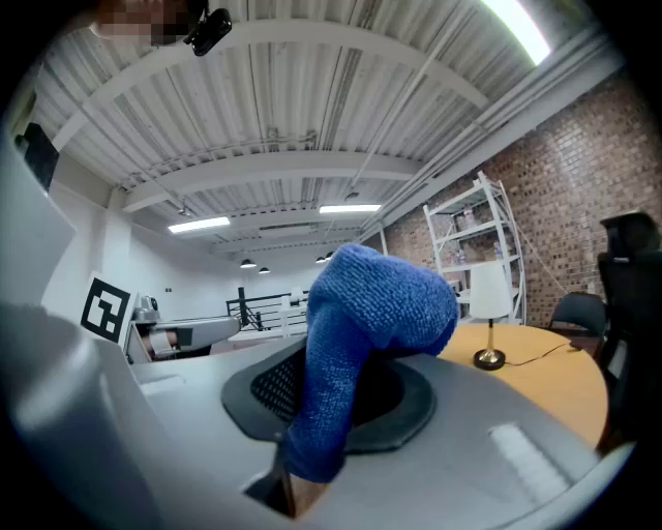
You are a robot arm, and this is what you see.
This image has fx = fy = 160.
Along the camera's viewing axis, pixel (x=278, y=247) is 4.58 metres out.
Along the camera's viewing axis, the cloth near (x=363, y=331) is 0.07 metres out.
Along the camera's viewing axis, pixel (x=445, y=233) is 2.45 metres out.
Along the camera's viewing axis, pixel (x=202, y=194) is 2.18 metres out.
